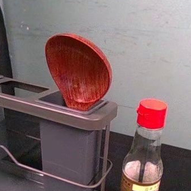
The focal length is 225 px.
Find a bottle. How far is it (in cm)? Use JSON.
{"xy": [142, 174], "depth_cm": 24.4}
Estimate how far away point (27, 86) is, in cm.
28.3
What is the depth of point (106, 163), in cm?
25.2
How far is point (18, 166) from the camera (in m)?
0.352
